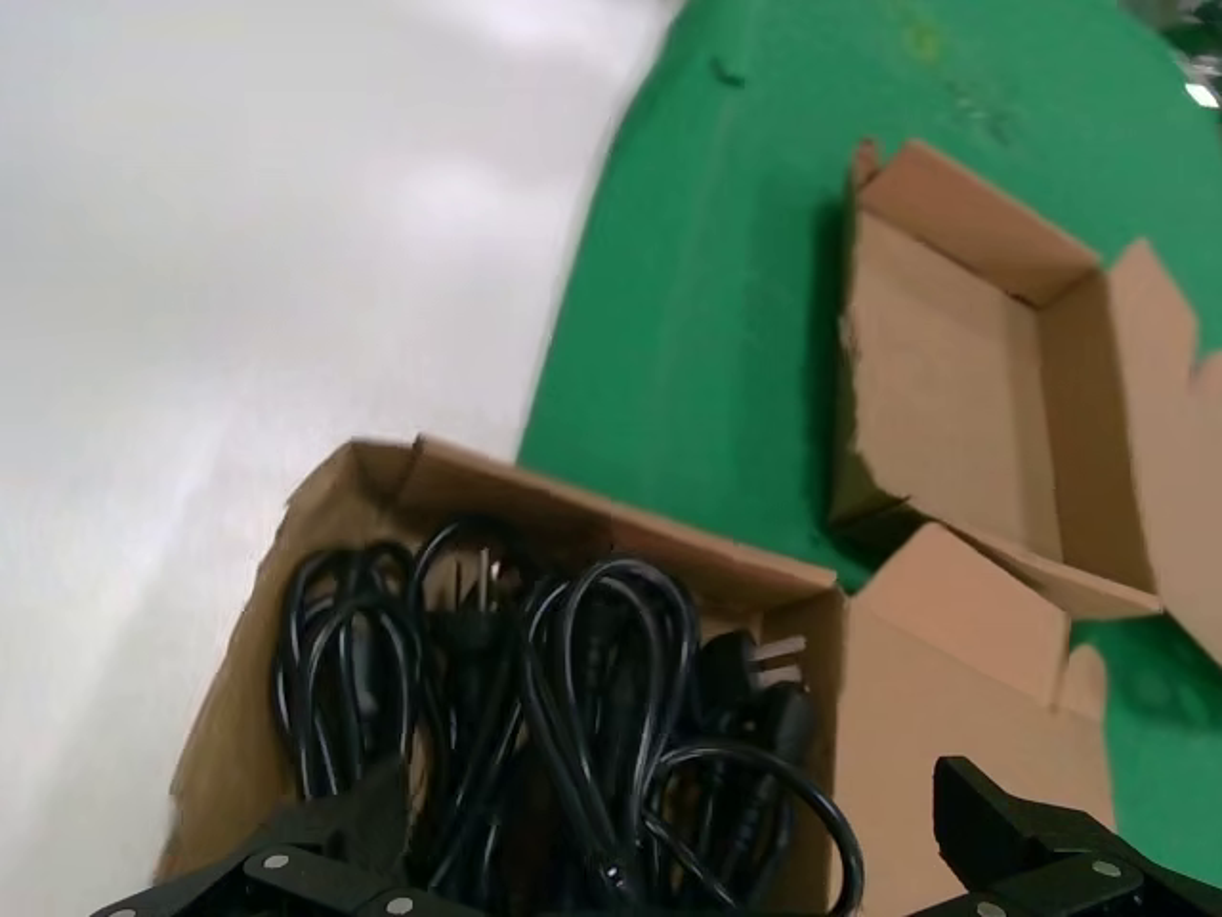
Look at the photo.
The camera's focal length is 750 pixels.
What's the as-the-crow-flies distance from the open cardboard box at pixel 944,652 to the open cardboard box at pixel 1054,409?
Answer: 24.7 centimeters
